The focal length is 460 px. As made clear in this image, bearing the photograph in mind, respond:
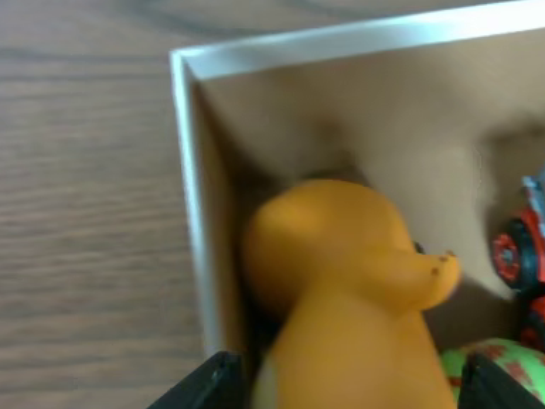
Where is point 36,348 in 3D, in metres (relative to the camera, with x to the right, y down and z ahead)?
(-0.105, 0.065, 0.222)

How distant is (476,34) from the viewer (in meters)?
0.151

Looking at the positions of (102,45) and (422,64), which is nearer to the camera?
(422,64)

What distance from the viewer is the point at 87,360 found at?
0.218 metres

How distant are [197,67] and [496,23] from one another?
10.2 cm

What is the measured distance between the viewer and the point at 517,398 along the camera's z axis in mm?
69

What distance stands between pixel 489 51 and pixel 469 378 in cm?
12.5

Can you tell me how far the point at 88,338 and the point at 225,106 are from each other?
12.7 cm

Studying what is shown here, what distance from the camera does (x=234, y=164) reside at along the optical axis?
0.213 meters

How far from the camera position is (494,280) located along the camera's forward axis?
20.9 centimetres

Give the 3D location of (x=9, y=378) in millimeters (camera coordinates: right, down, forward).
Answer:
(-114, 77, 219)

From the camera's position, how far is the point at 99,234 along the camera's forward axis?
24.0cm

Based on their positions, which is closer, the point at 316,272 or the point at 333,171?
the point at 316,272

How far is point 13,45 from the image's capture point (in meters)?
0.287

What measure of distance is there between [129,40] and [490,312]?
24.7 centimetres

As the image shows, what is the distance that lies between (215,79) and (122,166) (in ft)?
0.376

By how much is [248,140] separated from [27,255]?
0.126m

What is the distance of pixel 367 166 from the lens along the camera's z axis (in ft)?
0.771

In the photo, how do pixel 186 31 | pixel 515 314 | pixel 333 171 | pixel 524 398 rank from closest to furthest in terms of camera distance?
pixel 524 398, pixel 515 314, pixel 333 171, pixel 186 31

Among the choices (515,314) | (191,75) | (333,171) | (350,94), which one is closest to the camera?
(191,75)

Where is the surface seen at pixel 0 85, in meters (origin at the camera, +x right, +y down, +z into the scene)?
(-0.147, -0.065, 0.278)

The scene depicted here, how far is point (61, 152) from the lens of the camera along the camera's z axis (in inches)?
10.19

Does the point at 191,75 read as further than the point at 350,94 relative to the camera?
No
